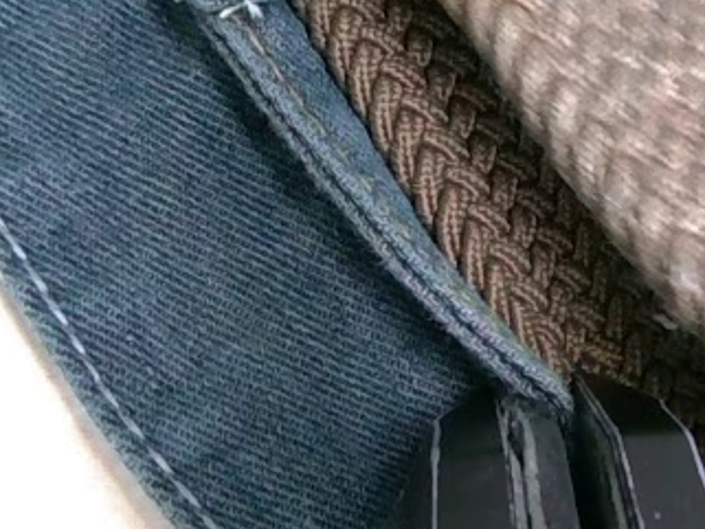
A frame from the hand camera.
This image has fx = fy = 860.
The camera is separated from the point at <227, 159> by 10.3 cm.
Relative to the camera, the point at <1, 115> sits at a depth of 10.7 cm.
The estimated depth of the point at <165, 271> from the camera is 10.0 cm.
